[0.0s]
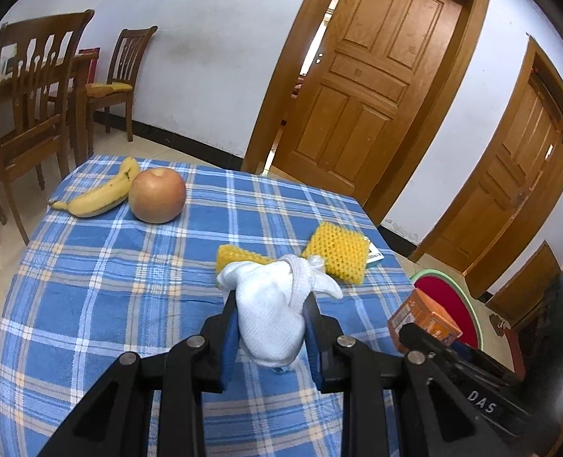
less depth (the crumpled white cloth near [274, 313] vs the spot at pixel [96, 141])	the crumpled white cloth near [274, 313]
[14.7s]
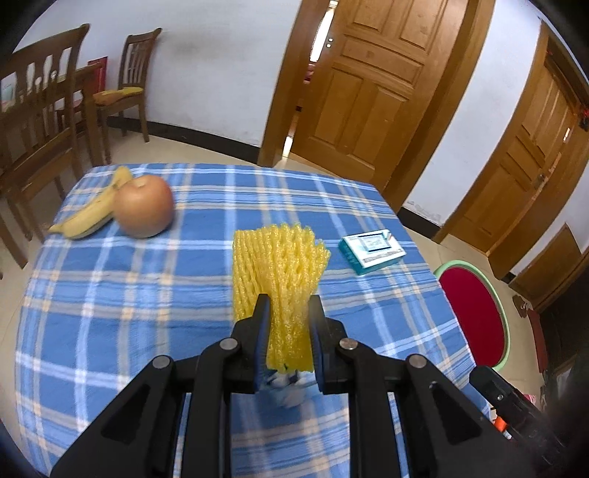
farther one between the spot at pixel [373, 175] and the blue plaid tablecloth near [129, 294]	the spot at pixel [373, 175]
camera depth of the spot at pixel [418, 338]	0.221 m
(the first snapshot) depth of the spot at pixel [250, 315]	0.094 m
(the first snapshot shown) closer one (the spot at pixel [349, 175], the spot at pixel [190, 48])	the spot at pixel [190, 48]
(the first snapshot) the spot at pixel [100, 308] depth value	0.154 m
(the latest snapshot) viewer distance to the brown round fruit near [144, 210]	0.185 m
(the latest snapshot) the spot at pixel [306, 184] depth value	0.372 m
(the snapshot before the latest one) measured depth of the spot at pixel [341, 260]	0.284 m
